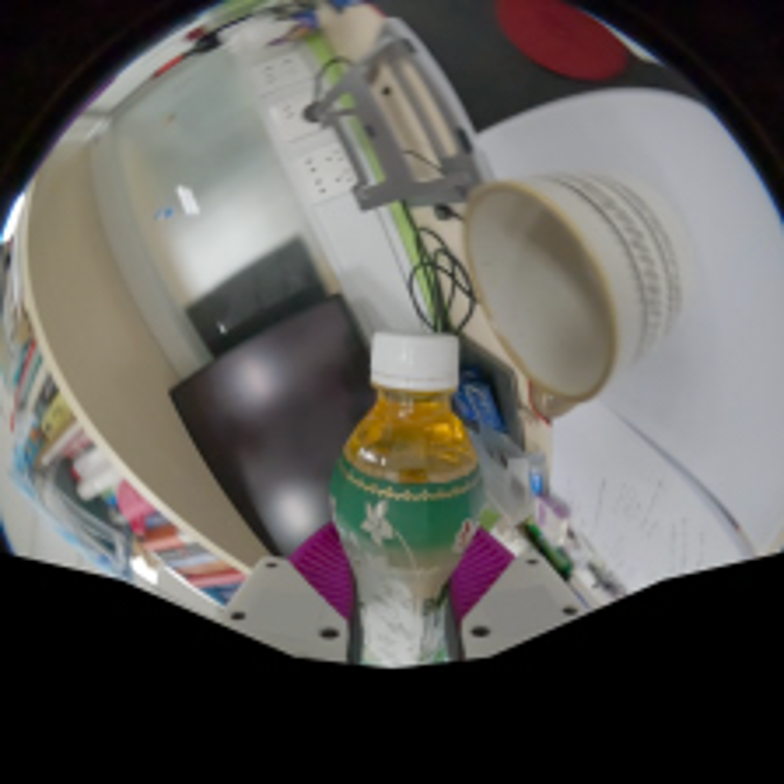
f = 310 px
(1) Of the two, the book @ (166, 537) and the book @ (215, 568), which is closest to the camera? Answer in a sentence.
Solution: The book @ (166, 537) is closer to the camera.
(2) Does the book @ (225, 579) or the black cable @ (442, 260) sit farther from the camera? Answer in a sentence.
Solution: That would be the book.
